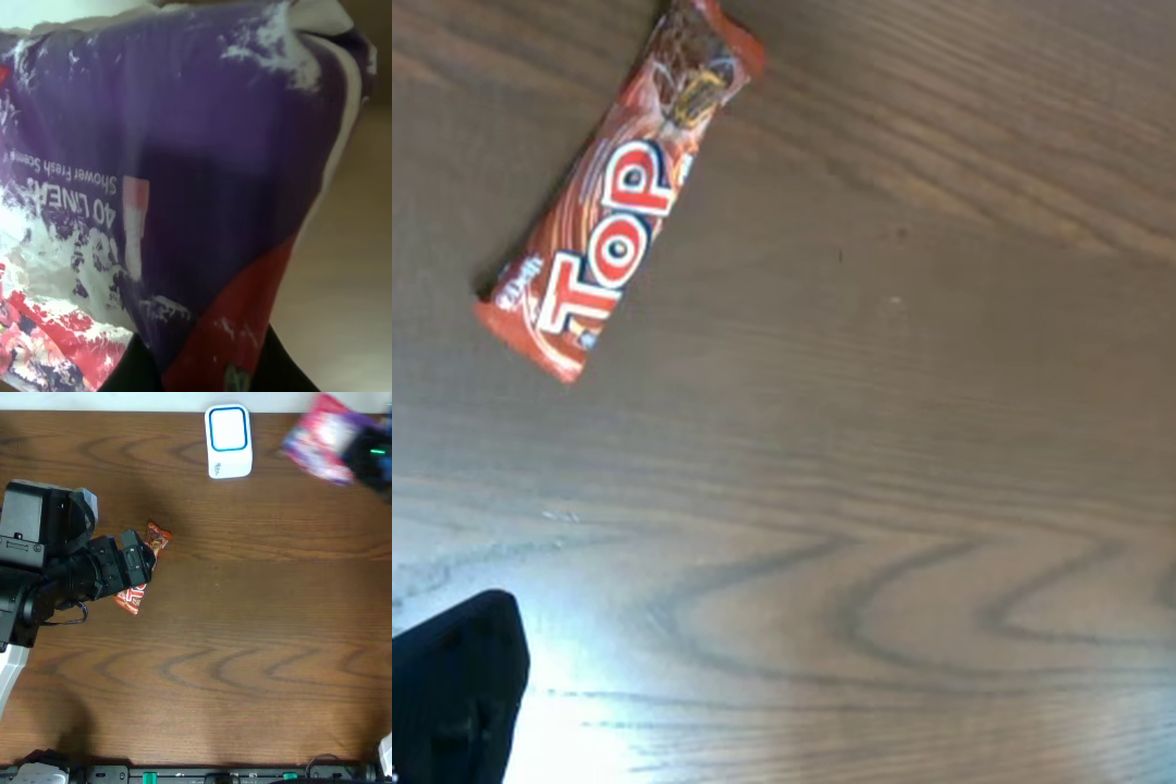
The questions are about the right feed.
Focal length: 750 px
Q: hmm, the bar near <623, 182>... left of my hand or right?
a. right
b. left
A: b.
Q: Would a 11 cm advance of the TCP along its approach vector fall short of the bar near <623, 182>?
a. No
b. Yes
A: b.
